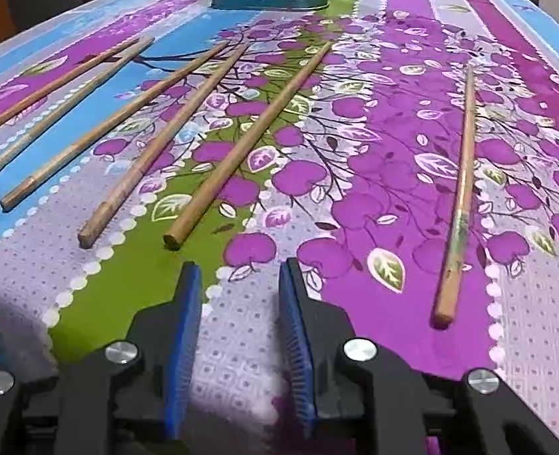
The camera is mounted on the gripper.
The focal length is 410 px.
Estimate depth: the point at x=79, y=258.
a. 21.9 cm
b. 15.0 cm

b

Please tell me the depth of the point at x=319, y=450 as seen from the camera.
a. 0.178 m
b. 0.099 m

b

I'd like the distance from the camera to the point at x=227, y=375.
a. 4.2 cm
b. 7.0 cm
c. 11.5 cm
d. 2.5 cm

c

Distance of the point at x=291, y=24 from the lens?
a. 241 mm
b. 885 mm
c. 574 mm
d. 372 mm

d

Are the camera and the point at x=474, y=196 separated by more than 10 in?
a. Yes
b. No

b

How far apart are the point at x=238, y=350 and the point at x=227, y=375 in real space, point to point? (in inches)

0.4 in

